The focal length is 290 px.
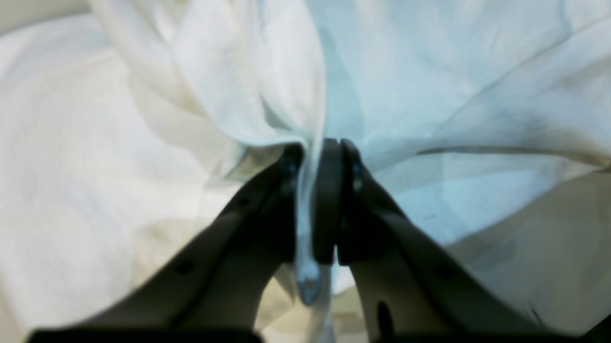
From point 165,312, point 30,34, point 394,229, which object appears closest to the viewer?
point 165,312

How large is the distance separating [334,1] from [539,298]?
232 mm

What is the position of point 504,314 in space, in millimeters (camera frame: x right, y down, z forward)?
(37, 27, 52)

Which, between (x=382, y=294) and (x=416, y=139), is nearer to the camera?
(x=382, y=294)

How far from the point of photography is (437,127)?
0.163 metres

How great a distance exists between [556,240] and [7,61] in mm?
330

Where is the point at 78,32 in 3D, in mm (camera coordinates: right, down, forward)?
(-110, -68, 148)

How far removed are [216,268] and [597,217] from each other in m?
0.255

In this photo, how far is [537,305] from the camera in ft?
0.628

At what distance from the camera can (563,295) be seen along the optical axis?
19.3 cm

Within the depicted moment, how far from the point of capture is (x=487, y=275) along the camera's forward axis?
0.601ft

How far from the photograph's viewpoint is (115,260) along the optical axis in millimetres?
160

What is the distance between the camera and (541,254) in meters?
0.188

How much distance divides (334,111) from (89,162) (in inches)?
5.07

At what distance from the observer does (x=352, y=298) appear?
0.167 meters

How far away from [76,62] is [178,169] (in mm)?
72

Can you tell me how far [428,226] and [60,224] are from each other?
198 millimetres

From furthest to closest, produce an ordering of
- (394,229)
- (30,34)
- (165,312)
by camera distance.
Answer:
(30,34), (394,229), (165,312)

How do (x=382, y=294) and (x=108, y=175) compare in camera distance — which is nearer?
(x=382, y=294)

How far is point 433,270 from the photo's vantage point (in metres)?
0.062

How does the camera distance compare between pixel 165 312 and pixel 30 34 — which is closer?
pixel 165 312

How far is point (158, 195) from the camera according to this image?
0.506 ft

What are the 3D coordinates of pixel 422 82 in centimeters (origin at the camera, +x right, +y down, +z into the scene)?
(6.6, -5.0, 16.2)
